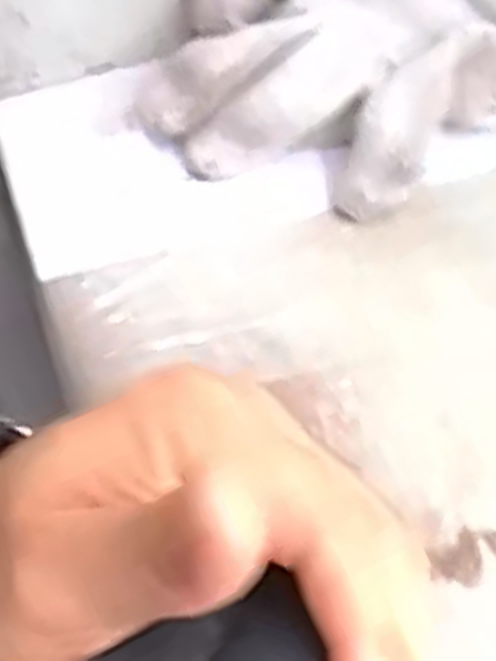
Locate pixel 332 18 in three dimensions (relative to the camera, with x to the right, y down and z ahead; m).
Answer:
(0.032, -0.116, 0.378)

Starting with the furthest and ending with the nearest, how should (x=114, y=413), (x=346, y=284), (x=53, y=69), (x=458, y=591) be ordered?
1. (x=53, y=69)
2. (x=346, y=284)
3. (x=458, y=591)
4. (x=114, y=413)

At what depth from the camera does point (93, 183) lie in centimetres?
39.0

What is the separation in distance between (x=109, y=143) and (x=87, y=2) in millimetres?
52

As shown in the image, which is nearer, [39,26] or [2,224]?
[39,26]

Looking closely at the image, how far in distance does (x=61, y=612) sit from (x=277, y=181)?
0.731 feet

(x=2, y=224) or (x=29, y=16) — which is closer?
(x=29, y=16)

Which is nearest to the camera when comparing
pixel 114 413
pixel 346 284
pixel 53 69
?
pixel 114 413

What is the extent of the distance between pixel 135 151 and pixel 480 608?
217 mm

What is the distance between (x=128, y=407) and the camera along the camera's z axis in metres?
0.218

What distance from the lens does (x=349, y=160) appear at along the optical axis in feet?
1.226

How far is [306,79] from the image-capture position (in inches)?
14.69

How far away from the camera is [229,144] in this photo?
383mm

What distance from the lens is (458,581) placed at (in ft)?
0.994

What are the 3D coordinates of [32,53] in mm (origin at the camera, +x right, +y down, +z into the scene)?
(-83, -107, 401)

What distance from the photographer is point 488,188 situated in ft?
1.240

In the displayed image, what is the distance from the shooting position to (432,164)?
376mm

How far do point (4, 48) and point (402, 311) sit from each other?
0.601 feet

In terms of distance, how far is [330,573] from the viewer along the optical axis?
0.659 feet

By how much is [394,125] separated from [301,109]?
0.114 feet

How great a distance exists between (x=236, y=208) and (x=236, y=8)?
0.257ft

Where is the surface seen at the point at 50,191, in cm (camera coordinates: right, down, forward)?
(-7.6, -5.3, 39.3)

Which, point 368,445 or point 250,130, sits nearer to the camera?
point 368,445
